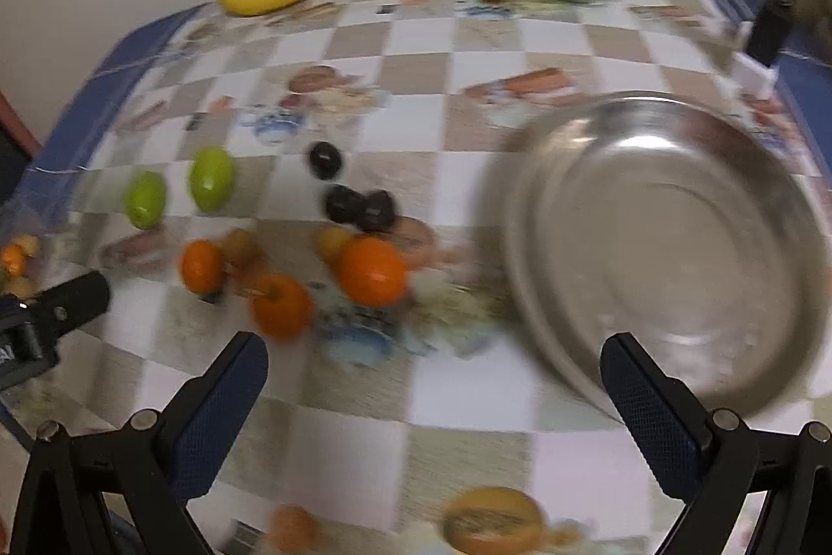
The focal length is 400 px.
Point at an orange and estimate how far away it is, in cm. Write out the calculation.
Position in the image: (370, 266)
Edge pixels: (336, 271), (406, 271)
Apparent size = 406 - 336 = 70 px
Real size ≈ 3.9 cm
Depth = focal length · real size / apparent size = 400 · 3.9 / 70 = 22.3 cm
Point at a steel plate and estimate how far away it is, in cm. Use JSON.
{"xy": [652, 219], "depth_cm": 23.4}
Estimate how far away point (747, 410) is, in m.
0.142
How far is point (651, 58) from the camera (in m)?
0.318
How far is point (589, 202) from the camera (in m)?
0.245
